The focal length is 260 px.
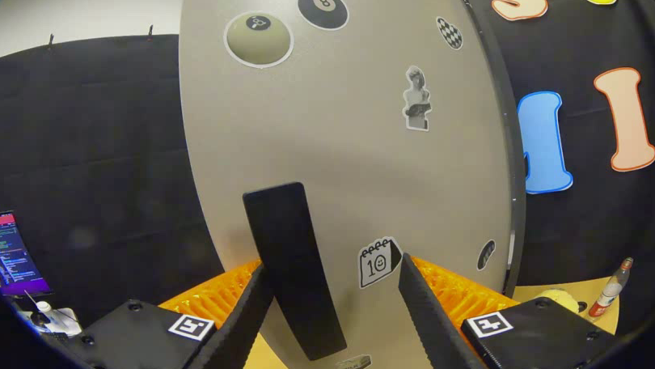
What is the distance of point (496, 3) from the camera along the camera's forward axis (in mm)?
513

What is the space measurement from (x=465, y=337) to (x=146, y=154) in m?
1.039

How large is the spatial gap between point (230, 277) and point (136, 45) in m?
1.173

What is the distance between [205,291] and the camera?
0.109m

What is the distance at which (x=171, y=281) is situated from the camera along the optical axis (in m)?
0.822

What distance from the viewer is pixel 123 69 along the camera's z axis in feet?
2.317

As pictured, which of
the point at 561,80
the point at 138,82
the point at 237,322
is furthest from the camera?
the point at 138,82

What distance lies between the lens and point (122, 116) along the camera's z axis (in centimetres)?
73.1

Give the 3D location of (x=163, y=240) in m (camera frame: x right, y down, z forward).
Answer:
(-0.607, 0.256, 0.833)

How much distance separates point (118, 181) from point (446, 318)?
102.2 centimetres

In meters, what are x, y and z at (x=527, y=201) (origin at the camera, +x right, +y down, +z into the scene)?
(0.592, 0.077, 0.627)

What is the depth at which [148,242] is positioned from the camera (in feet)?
2.591

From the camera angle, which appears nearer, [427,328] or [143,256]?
[427,328]

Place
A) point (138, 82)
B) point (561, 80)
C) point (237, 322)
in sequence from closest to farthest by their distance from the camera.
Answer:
point (237, 322), point (561, 80), point (138, 82)

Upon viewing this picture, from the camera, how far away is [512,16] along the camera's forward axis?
1.644 ft

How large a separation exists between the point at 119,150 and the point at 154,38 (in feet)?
1.840

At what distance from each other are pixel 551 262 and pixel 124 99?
1.624 m

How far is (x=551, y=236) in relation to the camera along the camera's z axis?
1.928ft

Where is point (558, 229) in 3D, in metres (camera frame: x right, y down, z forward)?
(0.694, 0.187, 0.569)

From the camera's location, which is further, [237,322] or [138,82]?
[138,82]

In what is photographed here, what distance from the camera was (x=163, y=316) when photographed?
74 millimetres

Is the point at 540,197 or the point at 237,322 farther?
the point at 540,197

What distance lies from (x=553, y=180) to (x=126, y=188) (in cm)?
137.9
